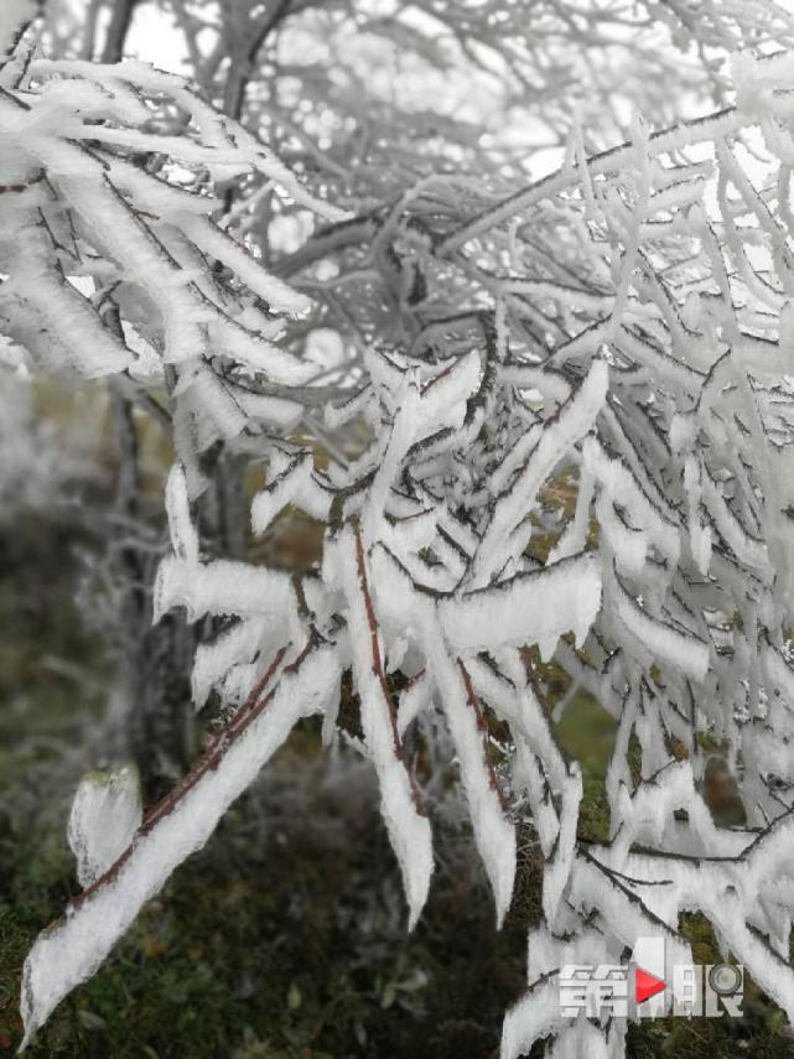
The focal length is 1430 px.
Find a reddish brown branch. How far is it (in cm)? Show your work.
Location: (378, 660)
Opposite edges: (353, 522), (418, 811)
Span in the image = sqrt((418 - 353)^2 + (811 - 522)^2) = 296 px
Real span ≈ 9.9 cm
Distance = focal length * real span / span in the image = 1430 * 9.9 / 296 = 47.8 cm
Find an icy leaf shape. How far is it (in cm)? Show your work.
Location: (103, 820)
Opposite edges: (82, 884), (125, 766)
Span in the image = sqrt((125 - 82)^2 + (884 - 766)^2) = 126 px
Real span ≈ 4.4 cm
Distance = focal length * real span / span in the image = 1430 * 4.4 / 126 = 49.9 cm
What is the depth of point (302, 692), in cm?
47.8
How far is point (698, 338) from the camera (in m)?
0.59
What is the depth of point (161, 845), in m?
0.45
